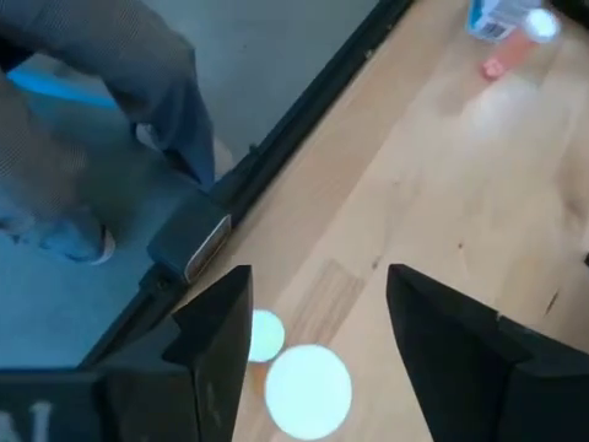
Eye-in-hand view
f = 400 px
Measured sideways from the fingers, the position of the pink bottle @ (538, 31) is 19cm right.
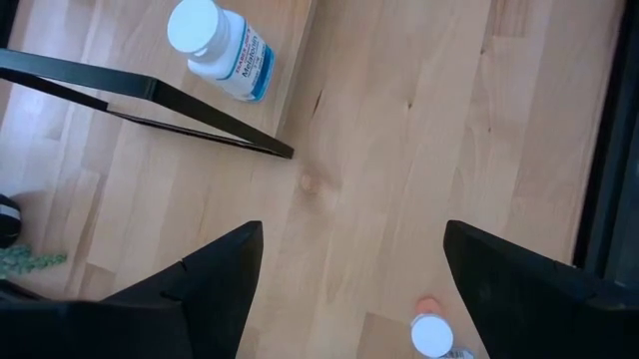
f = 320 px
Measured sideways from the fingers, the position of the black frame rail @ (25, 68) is 17cm left.
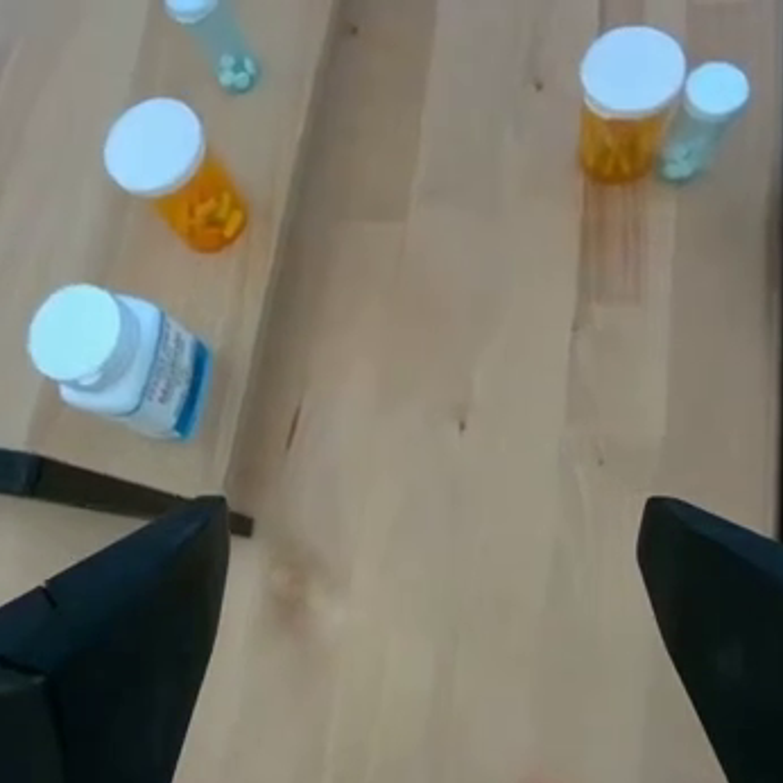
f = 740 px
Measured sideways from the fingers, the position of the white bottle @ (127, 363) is 10cm left.
